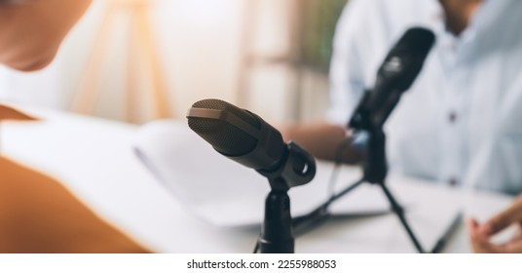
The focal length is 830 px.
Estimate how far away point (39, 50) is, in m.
0.844
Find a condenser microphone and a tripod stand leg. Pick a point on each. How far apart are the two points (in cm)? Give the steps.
Condenser microphone: at (261, 158), depth: about 74.5 cm
Tripod stand leg: at (401, 217), depth: about 99.0 cm
Offset across the image: about 18.5 cm
Depth offset = 99.0 - 74.5 = 24.5 cm
Distance = sqrt(offset across the image^2 + depth offset^2) = sqrt(18.5^2 + 24.5^2) = 30.7 cm
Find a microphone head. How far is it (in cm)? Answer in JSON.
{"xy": [238, 134], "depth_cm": 72.0}
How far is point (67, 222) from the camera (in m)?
0.910
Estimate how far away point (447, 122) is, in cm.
148.9
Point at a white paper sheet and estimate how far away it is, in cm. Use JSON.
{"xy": [235, 179], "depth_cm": 110.3}
